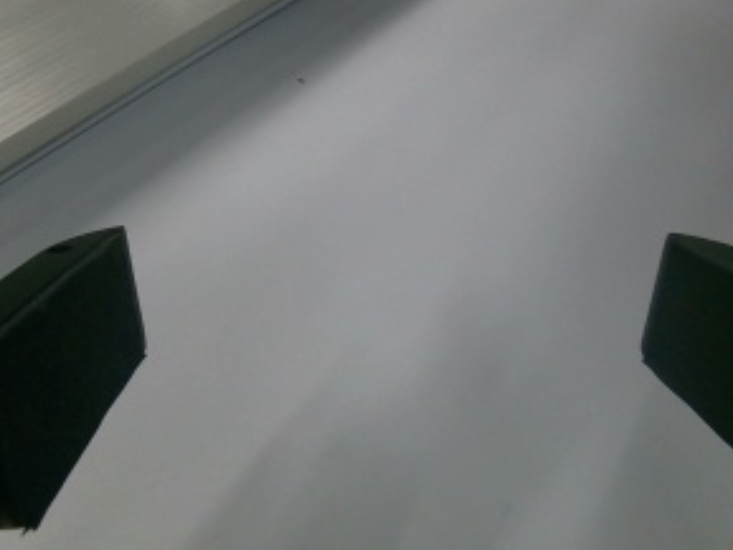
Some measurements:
Find the depth of the spot at (11, 46). Report lengths in mm. Digits only.
211
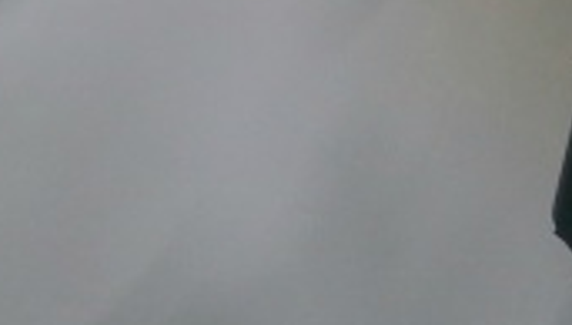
Find the depth of the spot at (476, 18). Report lengths in mm. Digits only.
190
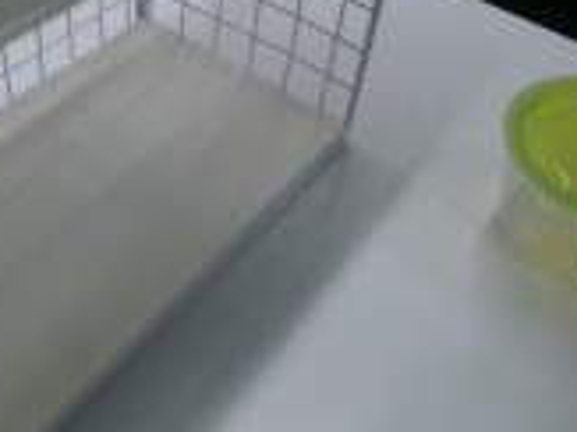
Find the depth of the spot at (376, 58). Report lengths in mm. Digits only.
498
